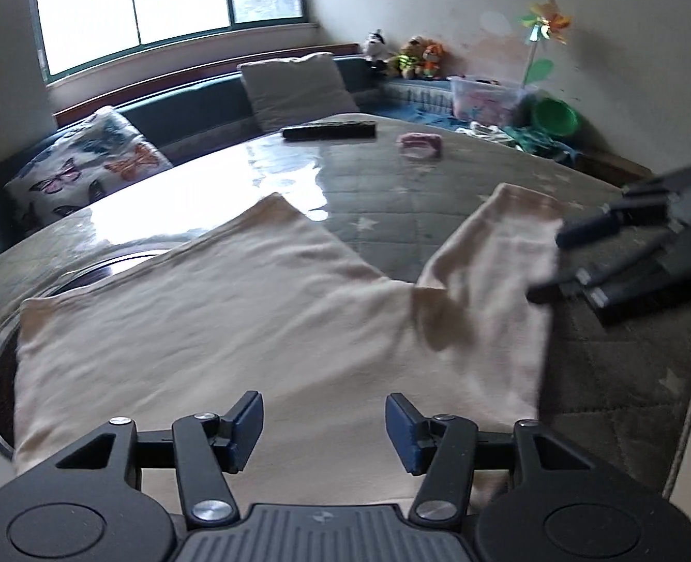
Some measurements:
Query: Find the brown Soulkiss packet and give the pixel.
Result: Not in view
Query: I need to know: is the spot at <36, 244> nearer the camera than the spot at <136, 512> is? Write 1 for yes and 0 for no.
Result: 0
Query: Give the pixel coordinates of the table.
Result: <425, 203>
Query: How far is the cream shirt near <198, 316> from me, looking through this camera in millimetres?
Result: 257
